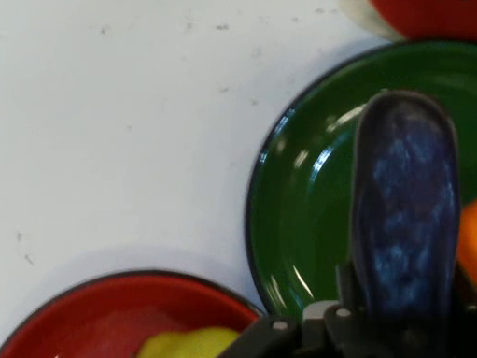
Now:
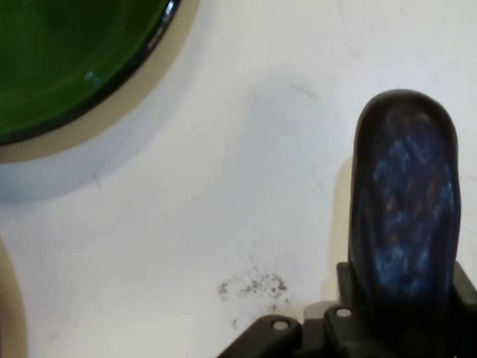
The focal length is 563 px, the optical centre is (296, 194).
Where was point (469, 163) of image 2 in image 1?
out of view
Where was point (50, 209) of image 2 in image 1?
out of view
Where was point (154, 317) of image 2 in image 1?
out of view
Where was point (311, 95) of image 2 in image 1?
out of view
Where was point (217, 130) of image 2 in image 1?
out of view
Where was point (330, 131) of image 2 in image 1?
out of view
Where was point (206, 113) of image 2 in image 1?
out of view
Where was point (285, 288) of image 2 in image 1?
out of view
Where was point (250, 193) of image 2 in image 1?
out of view
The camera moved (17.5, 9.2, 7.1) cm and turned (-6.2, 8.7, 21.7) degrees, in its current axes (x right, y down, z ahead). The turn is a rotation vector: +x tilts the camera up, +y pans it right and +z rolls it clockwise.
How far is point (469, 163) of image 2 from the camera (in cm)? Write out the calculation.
Match in image 1: out of view, so can't triangulate
Depth: about 28.1 cm
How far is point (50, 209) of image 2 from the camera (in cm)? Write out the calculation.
Match in image 1: out of view, so can't triangulate
Depth: about 29.7 cm
